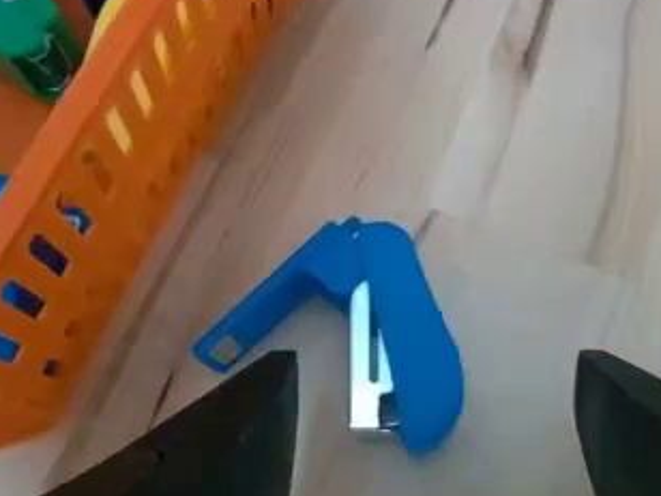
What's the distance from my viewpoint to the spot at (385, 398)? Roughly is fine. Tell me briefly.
Looks like 11 centimetres.
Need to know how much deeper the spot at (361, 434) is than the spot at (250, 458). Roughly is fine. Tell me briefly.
Around 5 centimetres deeper.
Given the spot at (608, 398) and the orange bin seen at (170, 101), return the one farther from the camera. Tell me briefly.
The orange bin seen at (170, 101) lies farther out.
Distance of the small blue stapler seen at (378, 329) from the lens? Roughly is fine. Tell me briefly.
The depth is 12 centimetres.
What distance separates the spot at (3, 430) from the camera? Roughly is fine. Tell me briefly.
The camera is 11 centimetres from the spot at (3, 430).
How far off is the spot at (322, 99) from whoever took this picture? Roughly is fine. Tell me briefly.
15 centimetres or so.
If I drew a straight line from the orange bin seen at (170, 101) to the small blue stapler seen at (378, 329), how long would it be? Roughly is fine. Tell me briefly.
~5 centimetres
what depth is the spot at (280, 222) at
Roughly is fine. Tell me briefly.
Somewhere near 14 centimetres.
